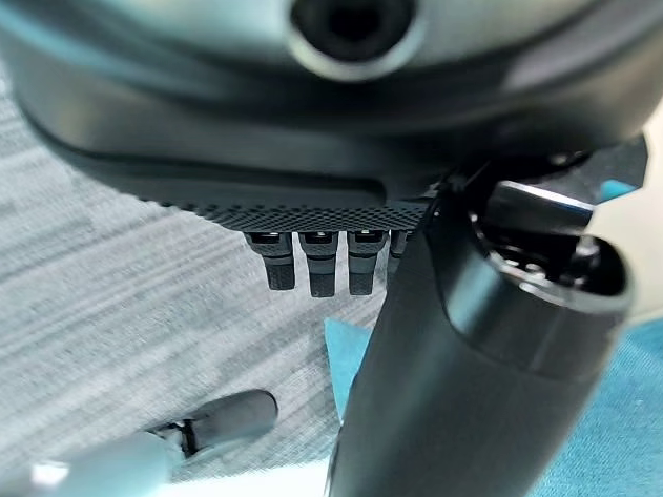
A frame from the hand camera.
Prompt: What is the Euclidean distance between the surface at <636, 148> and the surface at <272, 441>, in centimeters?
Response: approximately 59.1 centimeters

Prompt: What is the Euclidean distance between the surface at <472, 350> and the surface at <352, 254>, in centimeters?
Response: approximately 10.0 centimeters

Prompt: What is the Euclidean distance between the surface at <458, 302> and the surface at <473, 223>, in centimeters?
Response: approximately 1.6 centimeters

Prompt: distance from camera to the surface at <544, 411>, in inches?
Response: approximately 2.4 inches

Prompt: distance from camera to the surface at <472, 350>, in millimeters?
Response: approximately 61 millimeters

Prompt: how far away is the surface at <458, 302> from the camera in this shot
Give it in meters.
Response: approximately 0.061 meters

